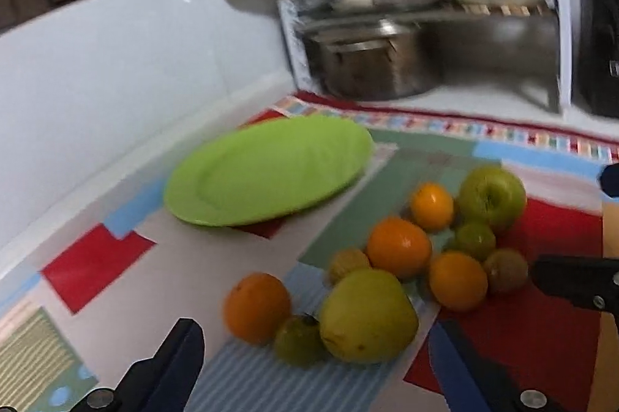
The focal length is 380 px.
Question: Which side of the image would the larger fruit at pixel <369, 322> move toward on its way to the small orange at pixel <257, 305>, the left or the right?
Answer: left

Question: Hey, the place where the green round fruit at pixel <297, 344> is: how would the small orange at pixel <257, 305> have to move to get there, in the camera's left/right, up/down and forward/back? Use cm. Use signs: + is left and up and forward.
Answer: (-2.3, -1.7, -1.4)

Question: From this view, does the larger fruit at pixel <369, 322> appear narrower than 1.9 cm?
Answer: No

